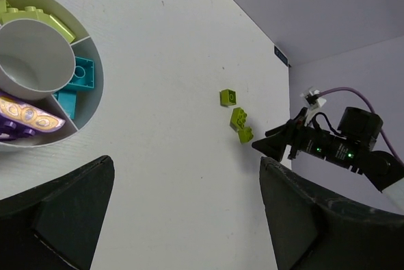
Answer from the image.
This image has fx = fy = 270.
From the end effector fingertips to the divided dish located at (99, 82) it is 7.5 inches.
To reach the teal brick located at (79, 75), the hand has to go left.
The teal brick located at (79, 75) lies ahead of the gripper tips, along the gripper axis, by 5.9 inches.
